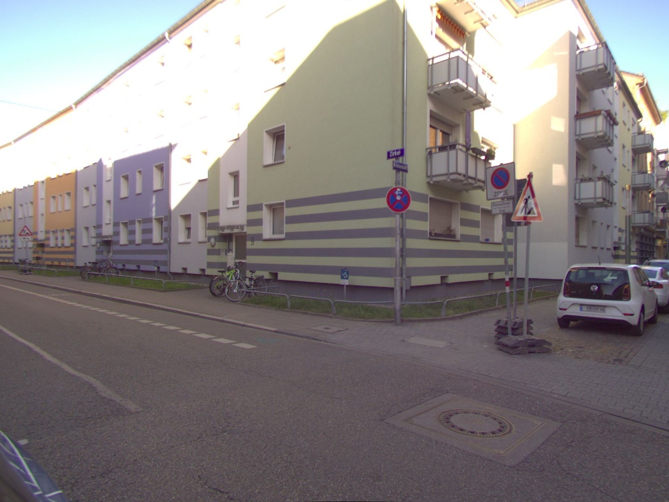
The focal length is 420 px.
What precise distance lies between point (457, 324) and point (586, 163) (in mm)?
14392

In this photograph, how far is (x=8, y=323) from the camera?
10092 mm

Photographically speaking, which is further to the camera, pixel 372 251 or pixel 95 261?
pixel 95 261

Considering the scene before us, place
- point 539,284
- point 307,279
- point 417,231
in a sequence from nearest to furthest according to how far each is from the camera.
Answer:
point 417,231 → point 307,279 → point 539,284

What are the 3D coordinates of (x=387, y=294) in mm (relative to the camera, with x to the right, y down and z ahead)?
(1536, 1215, 11996)

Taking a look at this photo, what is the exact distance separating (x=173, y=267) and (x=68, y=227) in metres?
17.5

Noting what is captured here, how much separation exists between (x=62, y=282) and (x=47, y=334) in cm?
1940

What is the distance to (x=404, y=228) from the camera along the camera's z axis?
39.2 ft

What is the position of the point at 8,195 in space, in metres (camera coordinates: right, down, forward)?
(-33.38, -5.53, 44.08)

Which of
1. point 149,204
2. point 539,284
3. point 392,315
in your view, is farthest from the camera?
point 149,204

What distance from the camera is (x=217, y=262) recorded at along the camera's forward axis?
59.4ft

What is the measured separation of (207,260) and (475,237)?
37.2 ft

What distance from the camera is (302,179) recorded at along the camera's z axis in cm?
1438

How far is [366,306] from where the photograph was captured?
11.7m

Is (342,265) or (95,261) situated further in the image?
(95,261)

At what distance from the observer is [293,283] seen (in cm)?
1460

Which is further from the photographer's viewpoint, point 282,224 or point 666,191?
point 666,191

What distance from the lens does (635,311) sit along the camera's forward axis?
818cm

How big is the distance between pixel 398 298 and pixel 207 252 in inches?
392

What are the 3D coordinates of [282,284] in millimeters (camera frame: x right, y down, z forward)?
(-1902, 1177, 15344)

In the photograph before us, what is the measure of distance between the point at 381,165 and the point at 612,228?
19321 mm

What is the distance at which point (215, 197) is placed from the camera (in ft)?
60.0

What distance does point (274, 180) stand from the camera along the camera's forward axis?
15456mm
